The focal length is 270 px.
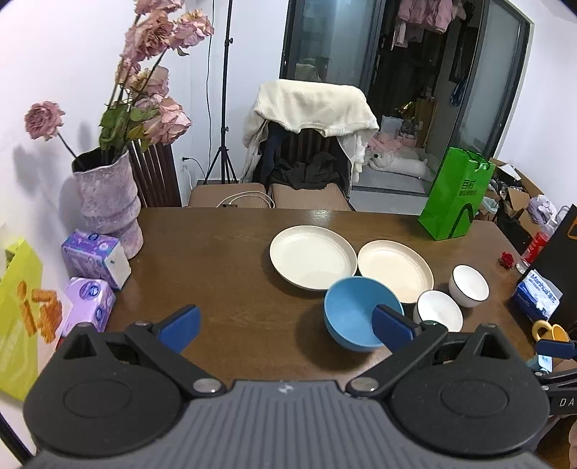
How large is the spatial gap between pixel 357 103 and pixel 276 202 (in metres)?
0.669

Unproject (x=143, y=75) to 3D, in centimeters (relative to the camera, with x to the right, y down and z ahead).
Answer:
(-26.2, -30.1, 37.1)

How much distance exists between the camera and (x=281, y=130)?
4.145 feet

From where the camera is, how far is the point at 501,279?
644mm

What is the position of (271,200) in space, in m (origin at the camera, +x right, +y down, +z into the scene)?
(-0.077, -0.186, 1.242)

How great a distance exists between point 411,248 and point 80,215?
2.811 feet

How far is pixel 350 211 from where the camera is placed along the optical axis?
78.9 centimetres

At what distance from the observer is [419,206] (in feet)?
7.715

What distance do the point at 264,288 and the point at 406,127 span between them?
392.1cm

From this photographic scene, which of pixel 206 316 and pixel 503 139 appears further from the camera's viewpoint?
pixel 503 139

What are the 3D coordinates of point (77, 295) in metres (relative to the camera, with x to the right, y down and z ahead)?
(-0.388, 0.100, 0.380)

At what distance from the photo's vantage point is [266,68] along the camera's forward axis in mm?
1505

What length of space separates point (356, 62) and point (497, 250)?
5.478ft

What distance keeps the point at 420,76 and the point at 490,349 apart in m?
4.393

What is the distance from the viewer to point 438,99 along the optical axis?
3.115 meters

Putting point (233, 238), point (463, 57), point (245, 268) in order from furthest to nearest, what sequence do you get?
point (463, 57) > point (233, 238) > point (245, 268)

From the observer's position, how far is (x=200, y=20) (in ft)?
1.282

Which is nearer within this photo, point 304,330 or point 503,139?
point 304,330

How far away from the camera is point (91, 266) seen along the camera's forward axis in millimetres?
431

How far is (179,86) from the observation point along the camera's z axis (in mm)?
1163

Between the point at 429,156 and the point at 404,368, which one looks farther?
the point at 429,156

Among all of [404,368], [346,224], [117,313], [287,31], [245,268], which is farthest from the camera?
[287,31]

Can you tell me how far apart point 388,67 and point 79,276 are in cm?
401.9
